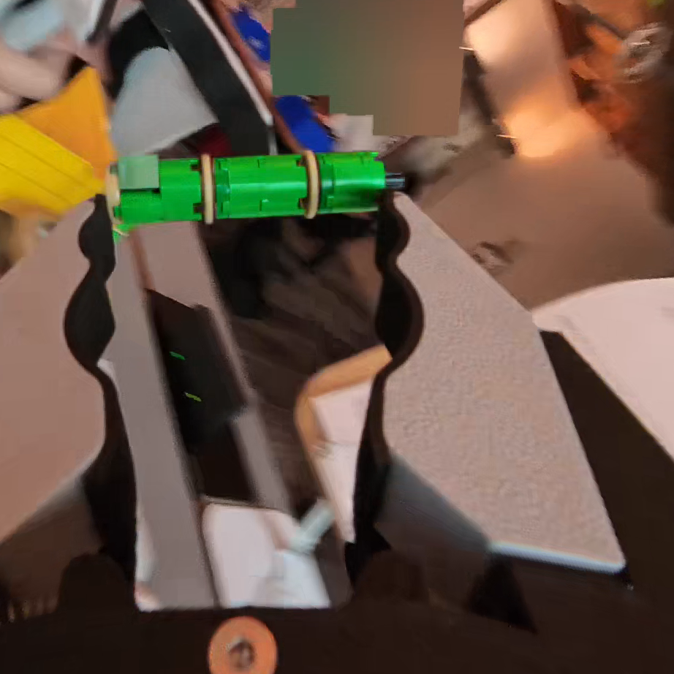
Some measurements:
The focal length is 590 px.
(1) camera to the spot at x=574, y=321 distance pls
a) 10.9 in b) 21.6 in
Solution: b)
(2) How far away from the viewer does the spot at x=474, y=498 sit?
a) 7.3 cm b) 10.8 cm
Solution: a)
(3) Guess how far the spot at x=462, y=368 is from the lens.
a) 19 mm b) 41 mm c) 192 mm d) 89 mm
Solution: d)
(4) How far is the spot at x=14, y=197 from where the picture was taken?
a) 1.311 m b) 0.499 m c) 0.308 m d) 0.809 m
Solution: b)
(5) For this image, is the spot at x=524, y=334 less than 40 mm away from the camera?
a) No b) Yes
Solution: a)
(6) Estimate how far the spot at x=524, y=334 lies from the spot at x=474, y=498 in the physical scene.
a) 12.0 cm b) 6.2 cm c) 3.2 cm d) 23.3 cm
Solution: c)
